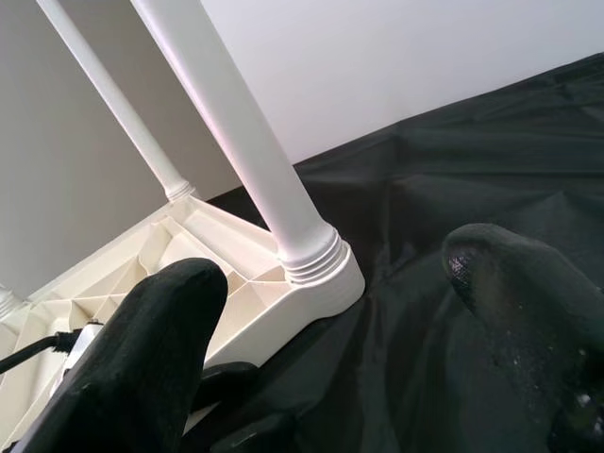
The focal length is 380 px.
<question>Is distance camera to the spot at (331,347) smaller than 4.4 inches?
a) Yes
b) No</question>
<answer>b</answer>
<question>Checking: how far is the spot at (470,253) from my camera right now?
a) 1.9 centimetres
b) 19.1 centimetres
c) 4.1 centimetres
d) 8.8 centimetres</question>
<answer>d</answer>
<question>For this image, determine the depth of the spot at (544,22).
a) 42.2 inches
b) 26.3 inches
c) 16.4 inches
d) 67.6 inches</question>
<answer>c</answer>
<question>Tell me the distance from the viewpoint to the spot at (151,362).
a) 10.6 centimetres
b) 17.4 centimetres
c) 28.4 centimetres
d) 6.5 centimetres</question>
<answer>d</answer>
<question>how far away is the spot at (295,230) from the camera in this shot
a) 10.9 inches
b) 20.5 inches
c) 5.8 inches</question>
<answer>a</answer>
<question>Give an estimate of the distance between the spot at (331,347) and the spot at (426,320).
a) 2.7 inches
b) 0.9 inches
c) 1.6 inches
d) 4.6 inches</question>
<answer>a</answer>
